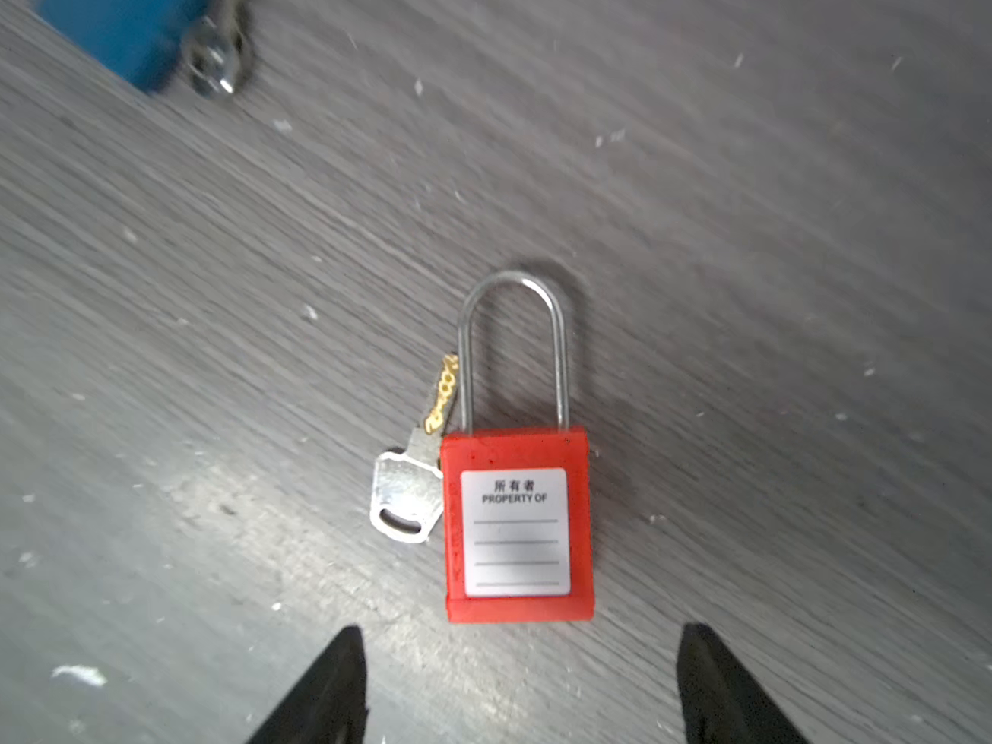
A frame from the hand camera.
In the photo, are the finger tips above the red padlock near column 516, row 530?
no
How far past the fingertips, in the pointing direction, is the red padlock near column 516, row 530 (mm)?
38mm
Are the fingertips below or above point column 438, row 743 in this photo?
above
